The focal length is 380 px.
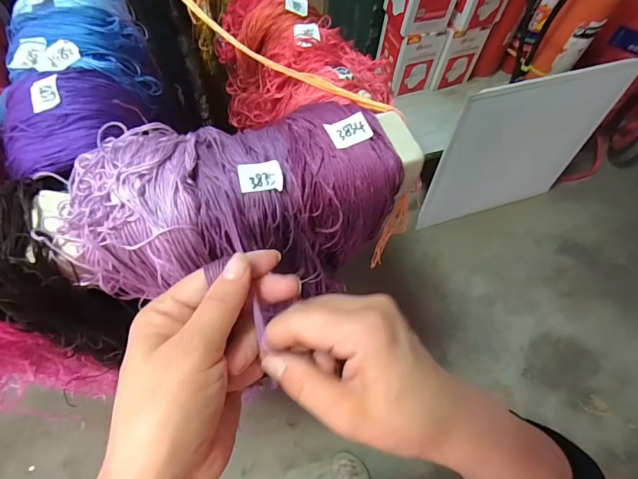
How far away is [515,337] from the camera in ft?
4.079

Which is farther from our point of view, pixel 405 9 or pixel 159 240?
pixel 405 9

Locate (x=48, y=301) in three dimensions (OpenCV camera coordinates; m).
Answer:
(-0.173, 0.040, 0.245)

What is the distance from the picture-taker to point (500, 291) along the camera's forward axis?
1267mm

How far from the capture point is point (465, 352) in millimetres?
1293

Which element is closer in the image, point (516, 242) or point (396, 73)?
point (396, 73)

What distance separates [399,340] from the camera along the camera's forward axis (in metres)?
0.180

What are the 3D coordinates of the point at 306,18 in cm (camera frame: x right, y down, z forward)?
(-1.3, -22.1, 38.6)

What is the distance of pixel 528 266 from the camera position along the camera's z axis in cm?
127.6

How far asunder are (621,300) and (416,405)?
4.830 ft

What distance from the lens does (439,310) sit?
137.3 centimetres

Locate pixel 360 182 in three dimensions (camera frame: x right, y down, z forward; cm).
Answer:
(2.7, -3.7, 25.1)

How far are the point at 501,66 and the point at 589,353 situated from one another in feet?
3.293

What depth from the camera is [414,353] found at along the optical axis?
0.603 feet

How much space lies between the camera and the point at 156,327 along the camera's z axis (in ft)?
0.586

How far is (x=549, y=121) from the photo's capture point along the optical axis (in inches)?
45.33

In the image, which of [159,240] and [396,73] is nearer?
[159,240]

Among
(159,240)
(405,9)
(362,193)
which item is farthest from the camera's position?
(405,9)

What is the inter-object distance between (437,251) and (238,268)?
1310 millimetres

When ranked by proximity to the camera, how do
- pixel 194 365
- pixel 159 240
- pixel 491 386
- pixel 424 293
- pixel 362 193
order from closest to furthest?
pixel 194 365
pixel 159 240
pixel 362 193
pixel 491 386
pixel 424 293

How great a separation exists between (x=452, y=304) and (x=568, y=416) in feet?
1.654

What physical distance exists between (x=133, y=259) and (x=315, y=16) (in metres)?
0.304

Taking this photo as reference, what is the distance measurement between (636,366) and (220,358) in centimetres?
157.6
